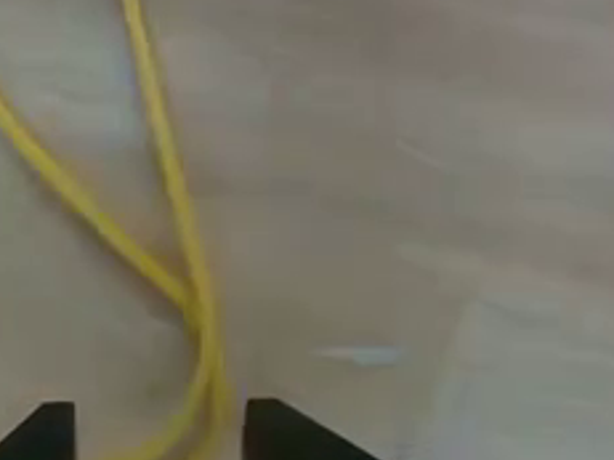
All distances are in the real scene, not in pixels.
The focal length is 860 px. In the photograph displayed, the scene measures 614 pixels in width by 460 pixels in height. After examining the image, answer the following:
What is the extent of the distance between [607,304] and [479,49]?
1.33 inches

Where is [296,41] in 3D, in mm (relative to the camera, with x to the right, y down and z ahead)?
(-2, -21, 103)

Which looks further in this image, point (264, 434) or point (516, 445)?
point (516, 445)

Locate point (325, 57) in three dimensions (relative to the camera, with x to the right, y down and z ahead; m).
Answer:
(0.001, -0.020, 0.104)

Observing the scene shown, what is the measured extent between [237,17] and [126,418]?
5.3 cm

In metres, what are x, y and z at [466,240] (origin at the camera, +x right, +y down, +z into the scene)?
(0.018, 0.001, 0.109)

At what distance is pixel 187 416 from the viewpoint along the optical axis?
113 millimetres

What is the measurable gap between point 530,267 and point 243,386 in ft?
0.122

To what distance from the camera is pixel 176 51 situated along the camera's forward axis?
103 millimetres

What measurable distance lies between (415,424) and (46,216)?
5.4 cm

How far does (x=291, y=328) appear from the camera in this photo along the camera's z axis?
0.365 feet

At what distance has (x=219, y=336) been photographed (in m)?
0.111

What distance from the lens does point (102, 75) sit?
10.3cm

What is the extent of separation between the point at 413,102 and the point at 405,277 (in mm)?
21

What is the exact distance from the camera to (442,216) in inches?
4.28

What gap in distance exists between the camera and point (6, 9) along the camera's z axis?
0.100m

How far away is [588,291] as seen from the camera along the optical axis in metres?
0.112

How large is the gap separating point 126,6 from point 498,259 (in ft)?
0.173

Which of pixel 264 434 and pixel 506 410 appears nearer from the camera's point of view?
pixel 264 434

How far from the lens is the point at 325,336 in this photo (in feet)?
0.367
